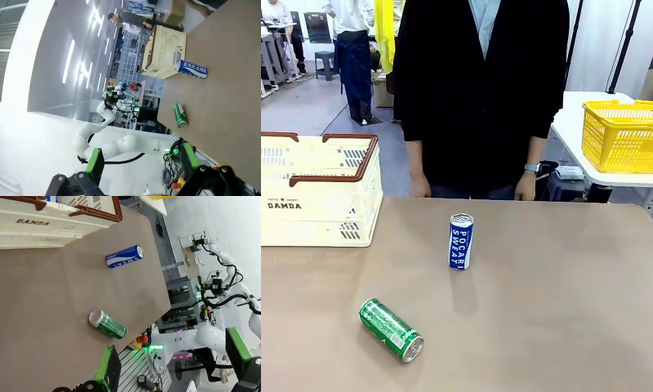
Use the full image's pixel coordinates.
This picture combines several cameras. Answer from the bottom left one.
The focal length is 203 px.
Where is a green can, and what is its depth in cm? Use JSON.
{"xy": [107, 324], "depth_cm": 57.1}
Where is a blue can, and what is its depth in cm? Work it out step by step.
Location: (124, 256)
Opposite edges: (105, 263), (143, 250)
Span in pixels = √((143 − 105)² + (263 − 250)²) = 40 px
Physical span ≈ 14.3 cm
Depth = focal length × physical span / span in pixels = 203 × 14.3 / 40 = 72.6 cm
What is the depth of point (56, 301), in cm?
45.2
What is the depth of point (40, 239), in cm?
38.3
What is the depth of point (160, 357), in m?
1.09
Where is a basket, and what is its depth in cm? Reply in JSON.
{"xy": [40, 219], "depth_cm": 28.7}
